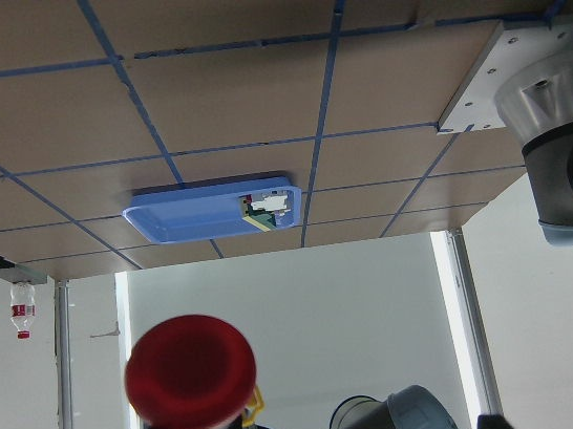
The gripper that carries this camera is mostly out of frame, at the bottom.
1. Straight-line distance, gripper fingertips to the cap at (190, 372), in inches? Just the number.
1.9
